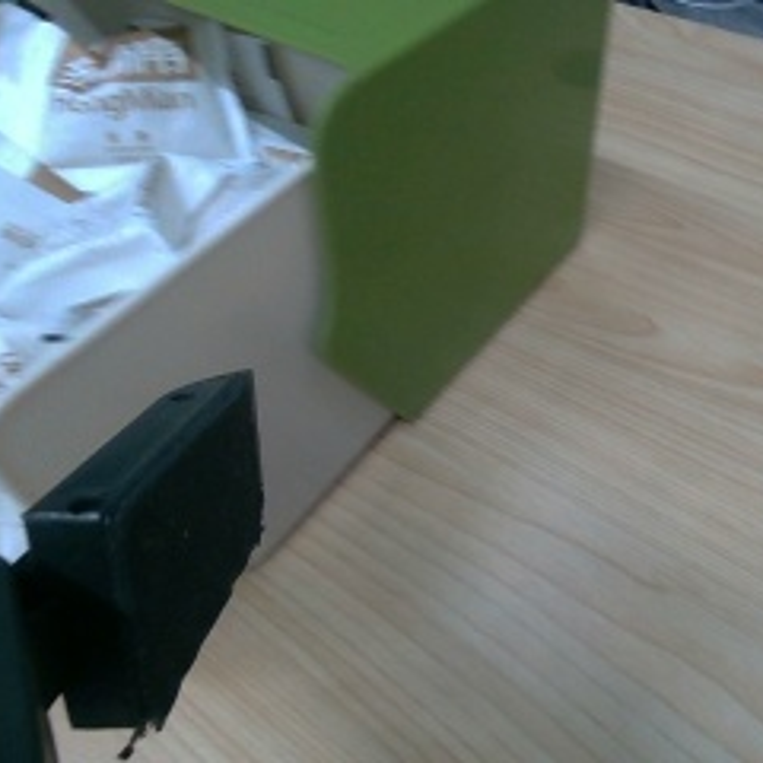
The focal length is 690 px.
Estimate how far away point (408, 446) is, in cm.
23.9
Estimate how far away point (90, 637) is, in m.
0.064
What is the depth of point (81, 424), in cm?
12.7
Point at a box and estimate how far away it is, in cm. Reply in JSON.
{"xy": [344, 290], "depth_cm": 17.5}
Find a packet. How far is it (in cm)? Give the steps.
Location: (144, 103)
Opposite edges: (51, 95), (232, 91)
Size in pixels = √((232 − 51)² + (95 − 91)²) = 181 px
True size ≈ 4.9 cm
Distance from the camera = focal length × true size ÷ size in pixels = 690 × 4.9 ÷ 181 = 18.7 cm
